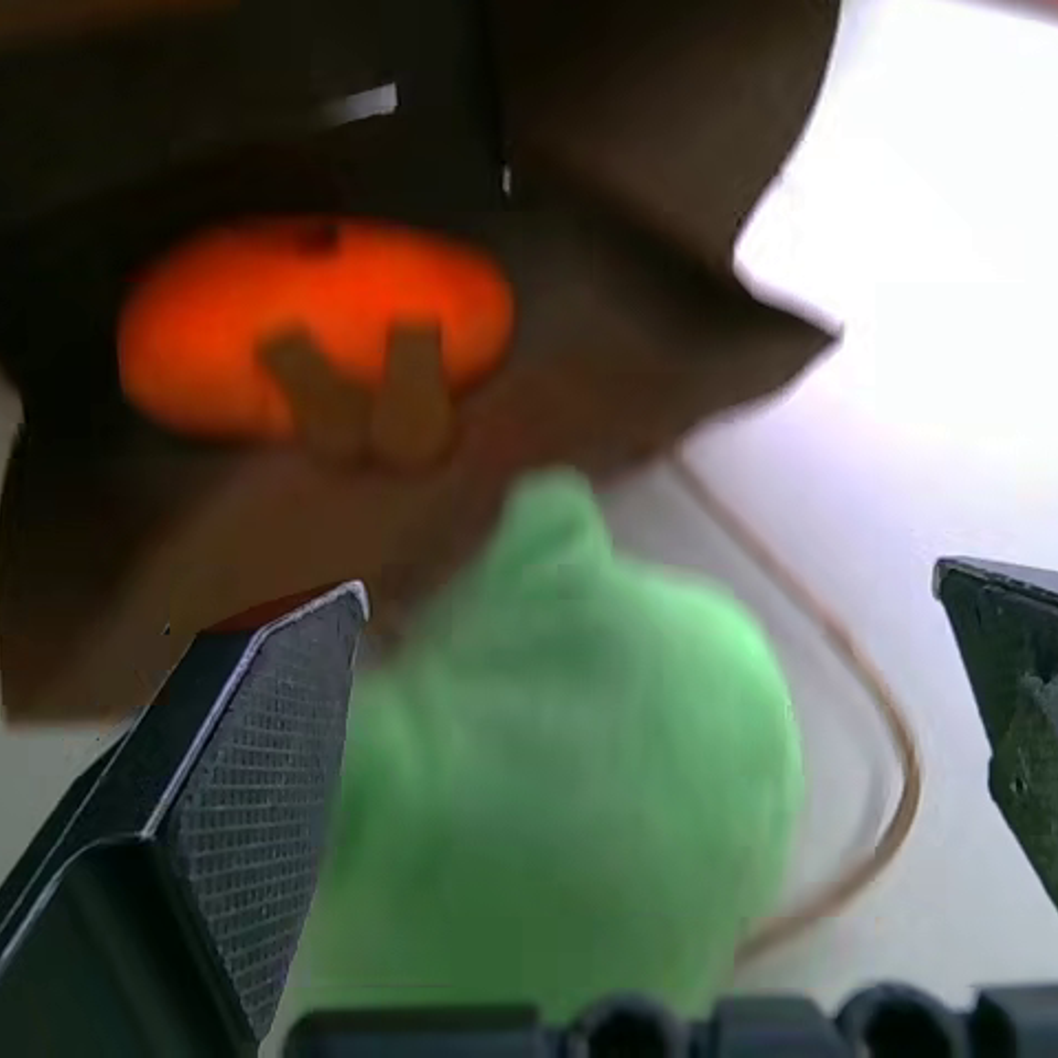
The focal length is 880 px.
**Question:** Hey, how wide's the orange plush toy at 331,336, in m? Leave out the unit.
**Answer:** 0.056

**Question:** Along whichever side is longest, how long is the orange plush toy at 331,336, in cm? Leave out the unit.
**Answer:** 9.0

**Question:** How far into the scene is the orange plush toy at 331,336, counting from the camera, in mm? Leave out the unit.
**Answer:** 207

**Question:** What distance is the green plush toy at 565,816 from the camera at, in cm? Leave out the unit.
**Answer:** 12.2

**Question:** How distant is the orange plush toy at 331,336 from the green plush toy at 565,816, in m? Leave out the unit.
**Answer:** 0.134

